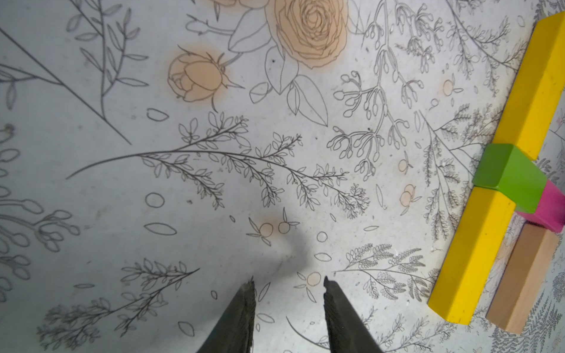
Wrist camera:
Q1. Distance, pixel [181, 234] to pixel [309, 283] in centimetres? Leave out the unit.
A1. 6.9

Q2. How far away from the viewer does pixel [293, 136] sit in centimetres? Leave out the unit.
A2. 9.4

Q3. Of pixel [129, 82] and pixel [431, 59], which is a longer way from the camera?
A3. pixel [431, 59]

Q4. Depth check: is pixel [309, 283] in front of pixel [161, 158] from the camera's point of view?
A4. No

